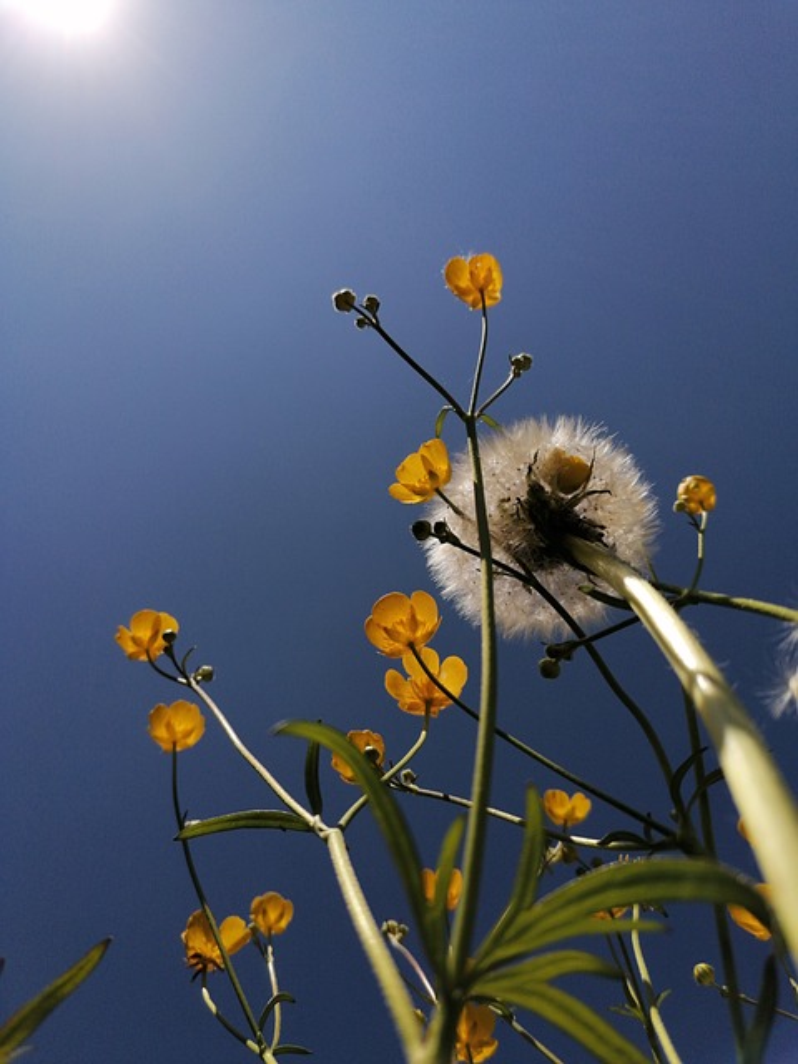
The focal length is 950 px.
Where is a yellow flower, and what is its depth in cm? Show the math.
Position in the image: (423, 685)
Endpoints: (389, 694), (467, 670)
Size in pixels = sqrt((467 - 389)^2 + (694 - 670)^2) = 82 px
Real size ≈ 2.0 cm
Distance from the camera = focal length * real size / size in pixels = 950 * 2.0 / 82 = 23.2 cm
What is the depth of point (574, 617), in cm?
25.8
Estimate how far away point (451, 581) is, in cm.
27.6
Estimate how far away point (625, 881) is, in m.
0.125
